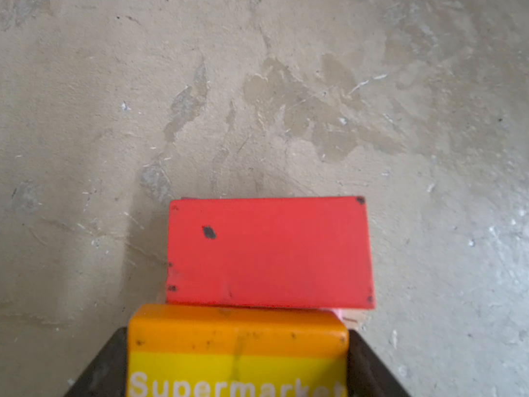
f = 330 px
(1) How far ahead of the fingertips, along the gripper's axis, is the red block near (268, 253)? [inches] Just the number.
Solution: 0.5
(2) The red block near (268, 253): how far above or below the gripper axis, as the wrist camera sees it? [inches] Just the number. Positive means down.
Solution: -0.9
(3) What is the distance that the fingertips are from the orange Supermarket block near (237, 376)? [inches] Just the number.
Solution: 0.4
